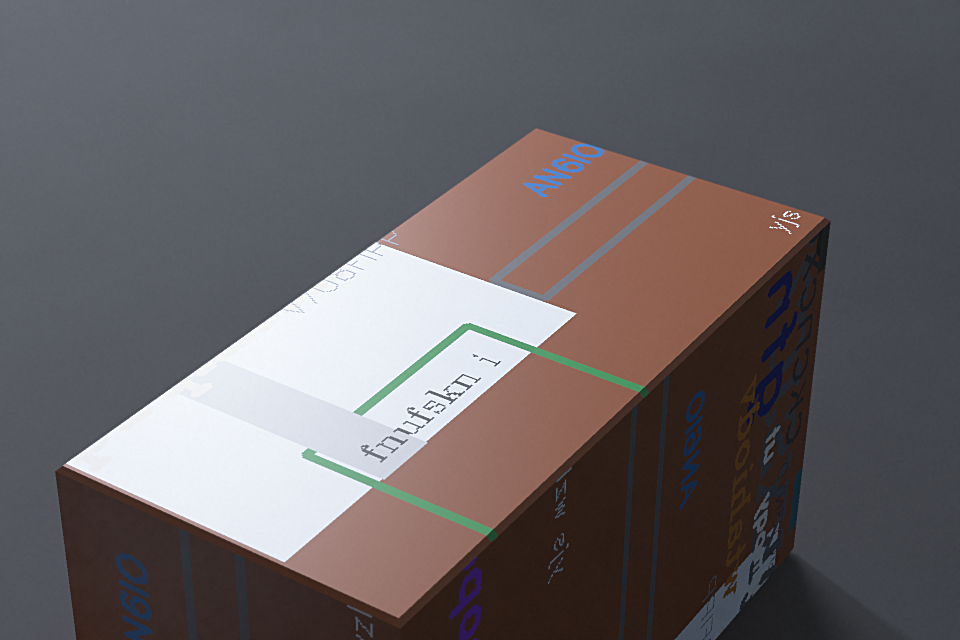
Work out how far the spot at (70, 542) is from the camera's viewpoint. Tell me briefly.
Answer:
Around 29.5 centimetres.
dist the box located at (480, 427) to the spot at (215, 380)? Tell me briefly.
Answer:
Looks like 4.1 centimetres.
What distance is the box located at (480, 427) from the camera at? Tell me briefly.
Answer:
Maybe 29.8 centimetres.
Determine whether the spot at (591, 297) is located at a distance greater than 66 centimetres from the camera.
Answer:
no
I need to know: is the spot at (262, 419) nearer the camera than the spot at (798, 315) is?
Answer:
yes
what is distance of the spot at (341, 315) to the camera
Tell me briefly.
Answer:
Around 32.2 centimetres.
